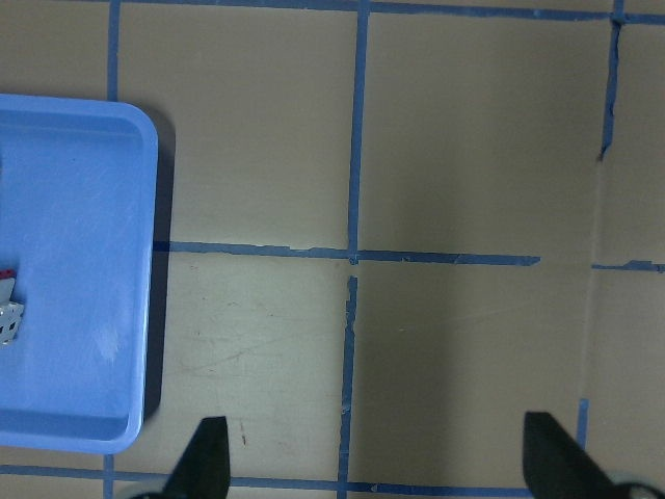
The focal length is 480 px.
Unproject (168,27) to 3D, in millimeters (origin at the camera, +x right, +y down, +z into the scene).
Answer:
(-160, -215, 461)

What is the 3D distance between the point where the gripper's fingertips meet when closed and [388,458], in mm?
368

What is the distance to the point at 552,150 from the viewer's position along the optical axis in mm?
469

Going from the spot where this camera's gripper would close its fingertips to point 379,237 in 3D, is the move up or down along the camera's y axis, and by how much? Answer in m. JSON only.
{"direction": "up", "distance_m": 0.071}

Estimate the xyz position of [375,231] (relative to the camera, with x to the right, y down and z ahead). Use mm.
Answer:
(40, -20, 475)

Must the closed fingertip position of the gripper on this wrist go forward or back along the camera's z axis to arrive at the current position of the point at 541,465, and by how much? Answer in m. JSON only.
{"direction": "back", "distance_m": 0.029}

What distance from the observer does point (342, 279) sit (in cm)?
47.9

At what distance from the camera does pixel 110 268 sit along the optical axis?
0.476 m

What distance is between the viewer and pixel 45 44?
0.463m

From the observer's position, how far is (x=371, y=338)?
48.3 cm

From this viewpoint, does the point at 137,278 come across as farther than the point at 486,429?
No

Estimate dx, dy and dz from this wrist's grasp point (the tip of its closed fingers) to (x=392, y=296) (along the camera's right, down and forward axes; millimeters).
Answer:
(44, -12, 319)

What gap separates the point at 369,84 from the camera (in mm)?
465

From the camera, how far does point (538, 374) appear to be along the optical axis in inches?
19.09

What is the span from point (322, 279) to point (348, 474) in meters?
0.203

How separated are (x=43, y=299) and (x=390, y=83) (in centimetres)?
40.3

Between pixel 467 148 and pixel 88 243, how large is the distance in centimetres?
38.2

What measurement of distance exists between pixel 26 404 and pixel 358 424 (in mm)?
337

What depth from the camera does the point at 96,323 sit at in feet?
1.574

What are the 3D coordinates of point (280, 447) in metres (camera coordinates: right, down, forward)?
(-0.056, 0.200, 0.491)

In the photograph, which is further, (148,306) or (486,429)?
(486,429)

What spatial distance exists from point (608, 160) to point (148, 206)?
0.442 metres

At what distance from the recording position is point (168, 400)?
0.488m

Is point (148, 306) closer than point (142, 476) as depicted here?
Yes
